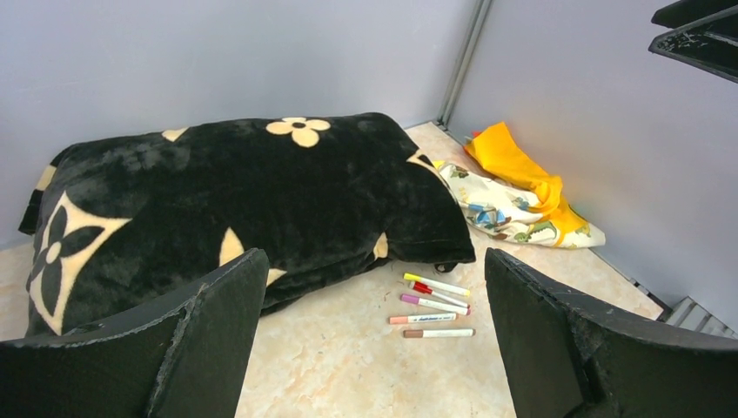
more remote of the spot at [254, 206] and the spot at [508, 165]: The spot at [508, 165]
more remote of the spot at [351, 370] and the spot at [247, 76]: The spot at [247, 76]
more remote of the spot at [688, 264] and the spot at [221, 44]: The spot at [688, 264]
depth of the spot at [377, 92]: 36.1 inches
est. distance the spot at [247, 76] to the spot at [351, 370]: 21.3 inches
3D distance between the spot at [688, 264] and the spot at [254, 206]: 32.9 inches
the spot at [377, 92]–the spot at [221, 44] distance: 15.5 inches
